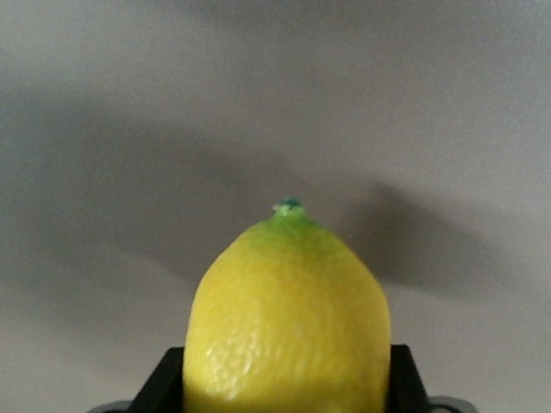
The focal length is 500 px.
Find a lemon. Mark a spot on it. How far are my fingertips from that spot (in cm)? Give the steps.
Where the fingertips would meet: pixel (288, 364), depth ≈ 16.4 cm
Lemon: pixel (288, 345), depth ≈ 11.2 cm
Ahead = object depth - fingertip depth = 11.2 - 16.4 = -5.2 cm
Right of the fingertips ≈ 0.3 cm
Down from the fingertips ≈ -2.3 cm
Distance = √(ahead² + right² + down²) = √((-5.2)² + 0.3² + (-2.3)²) = 5.7 cm
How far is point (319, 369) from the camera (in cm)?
11.2
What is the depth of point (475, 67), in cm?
15.0
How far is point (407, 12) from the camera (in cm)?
14.7
